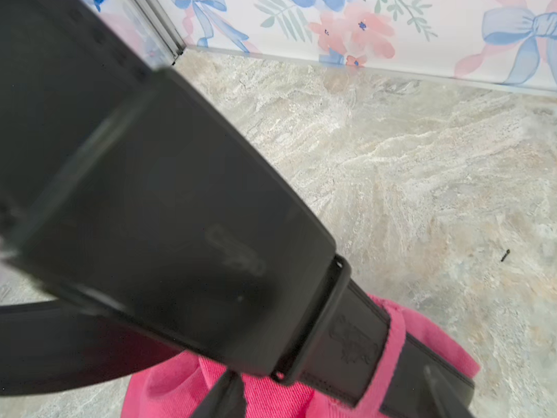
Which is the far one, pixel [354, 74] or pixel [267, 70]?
Pixel [267, 70]
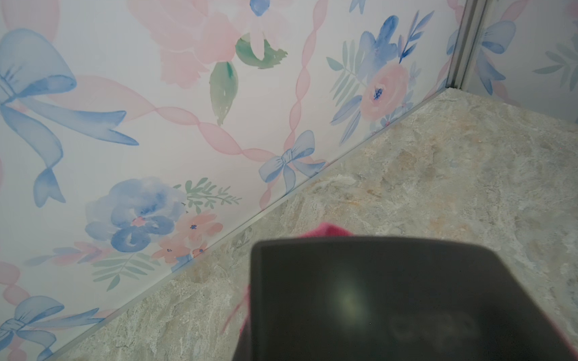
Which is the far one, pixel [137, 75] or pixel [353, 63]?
Pixel [353, 63]
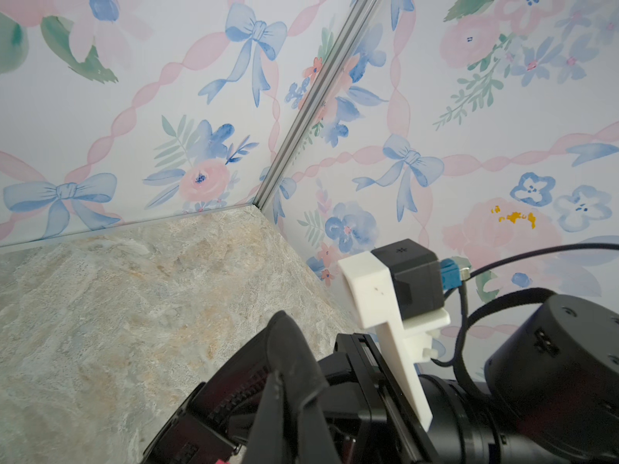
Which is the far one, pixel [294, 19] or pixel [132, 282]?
Pixel [294, 19]
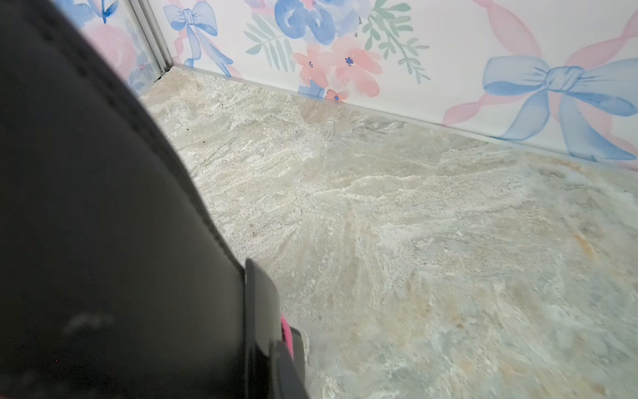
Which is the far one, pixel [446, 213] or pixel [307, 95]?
Pixel [307, 95]
